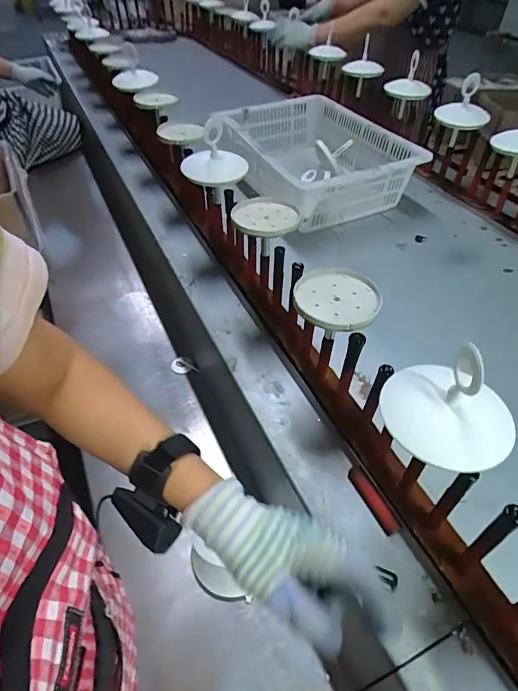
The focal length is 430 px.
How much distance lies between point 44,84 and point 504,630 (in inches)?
75.60

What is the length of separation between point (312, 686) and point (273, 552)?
39.4 cm

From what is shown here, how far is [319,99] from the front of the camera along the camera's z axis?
1158mm

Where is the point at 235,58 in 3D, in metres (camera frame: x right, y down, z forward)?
(-0.096, -1.159, 1.720)

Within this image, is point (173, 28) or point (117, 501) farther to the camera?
point (173, 28)

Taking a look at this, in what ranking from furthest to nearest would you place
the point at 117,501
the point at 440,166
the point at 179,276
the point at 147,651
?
the point at 440,166
the point at 179,276
the point at 147,651
the point at 117,501

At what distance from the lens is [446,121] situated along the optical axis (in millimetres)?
964

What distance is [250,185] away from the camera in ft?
3.627

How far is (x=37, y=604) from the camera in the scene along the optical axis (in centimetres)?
27.7

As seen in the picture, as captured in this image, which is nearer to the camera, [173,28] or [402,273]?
[402,273]

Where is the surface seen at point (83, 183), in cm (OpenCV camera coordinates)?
(-60.9, -56.1, 147.7)

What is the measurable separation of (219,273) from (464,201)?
66.9 cm

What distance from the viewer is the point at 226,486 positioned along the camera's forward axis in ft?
1.185

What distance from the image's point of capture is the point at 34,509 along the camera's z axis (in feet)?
0.881

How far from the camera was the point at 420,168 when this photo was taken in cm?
111.3

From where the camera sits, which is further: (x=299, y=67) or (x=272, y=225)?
(x=299, y=67)

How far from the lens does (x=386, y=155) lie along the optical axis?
3.543 feet

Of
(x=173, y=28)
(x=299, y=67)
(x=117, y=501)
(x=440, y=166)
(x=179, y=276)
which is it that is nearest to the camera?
(x=117, y=501)

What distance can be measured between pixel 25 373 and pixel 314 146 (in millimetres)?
993

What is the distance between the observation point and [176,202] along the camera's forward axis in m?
1.032

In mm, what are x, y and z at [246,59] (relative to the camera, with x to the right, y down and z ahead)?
(-49, -1115, 1659)

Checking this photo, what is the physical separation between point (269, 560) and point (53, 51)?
2354 mm

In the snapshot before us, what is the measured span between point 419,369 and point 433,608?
265mm
